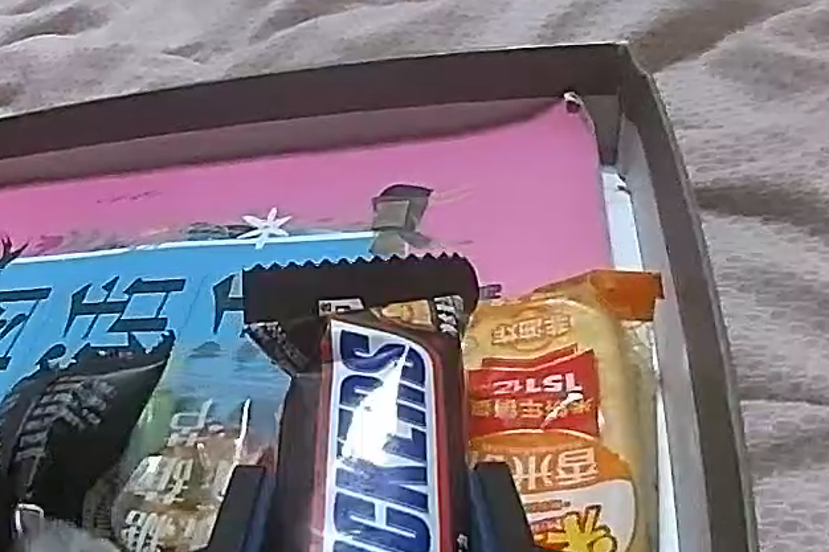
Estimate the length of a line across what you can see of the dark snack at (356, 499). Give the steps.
Physical size: about 2.6 cm
Edge pixels: (273, 500), (463, 499)
Size in pixels = sqrt((463 - 273)^2 + (500 - 499)^2) = 190 px
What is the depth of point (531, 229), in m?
0.218
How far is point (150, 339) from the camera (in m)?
0.215
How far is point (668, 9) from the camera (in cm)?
26.7
